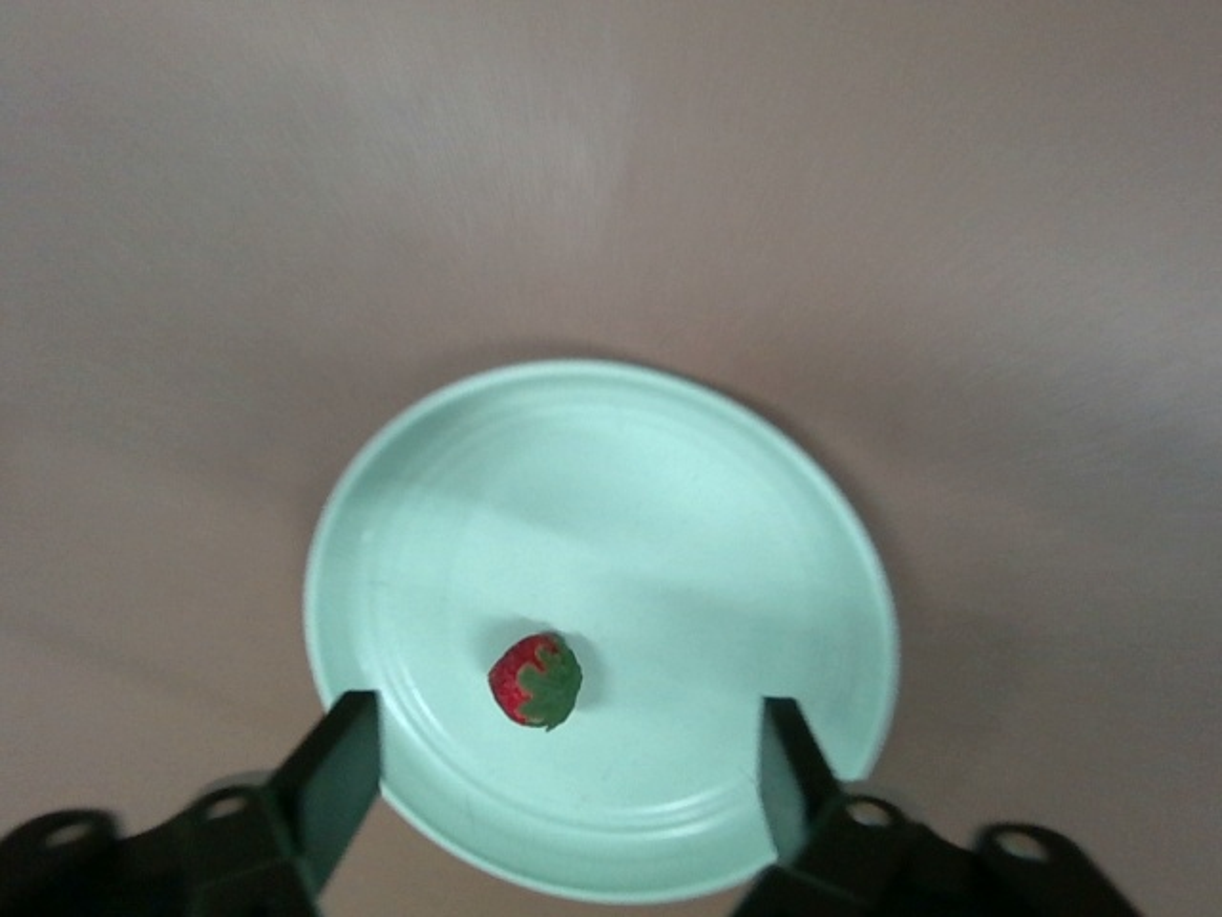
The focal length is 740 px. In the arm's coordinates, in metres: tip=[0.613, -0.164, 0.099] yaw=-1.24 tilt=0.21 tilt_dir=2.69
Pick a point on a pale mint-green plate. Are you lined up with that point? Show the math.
Pale mint-green plate: pixel (604, 505)
Spot straight below the gripper: (629, 578)
Offset right in the image ≈ -0.009 m
Offset up in the image ≈ 0.027 m
Image right, in the arm's axes = (cos(yaw), sin(yaw)) = (cos(-1.24), sin(-1.24)) = (0.325, -0.946)
Image up, in the arm's axes = (-sin(yaw), cos(yaw)) = (0.946, 0.325)
Move = offset right × image right + offset up × image up = -0.009 × (0.325, -0.946) + 0.027 × (0.946, 0.325) = (0.023, 0.017) m
Goal = tip + move = (0.613, -0.164) + (0.023, 0.017) = (0.636, -0.147) m
Length of the move = √(0.023² + 0.017²) = 0.029 m
Lined up (within 0.02 m)? 0.029 ≥ 0.02, so no
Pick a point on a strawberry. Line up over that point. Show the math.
Strawberry: pixel (537, 677)
Spot straight below the gripper: (629, 578)
Offset right in the image ≈ -0.028 m
Offset up in the image ≈ -0.026 m
Image right, in the arm's axes = (cos(yaw), sin(yaw)) = (cos(-1.24), sin(-1.24)) = (0.325, -0.946)
Image up, in the arm's axes = (-sin(yaw), cos(yaw)) = (0.946, 0.325)
Move = offset right × image right + offset up × image up = -0.028 × (0.325, -0.946) + (-0.026) × (0.946, 0.325) = (-0.034, 0.018) m
Goal = tip + move = (0.613, -0.164) + (-0.034, 0.018) = (0.579, -0.146) m
Length of the move = √((-0.034)² + 0.018²) = 0.038 m
Lined up before the move (within 0.02 m)? 0.038 ≥ 0.02, so no
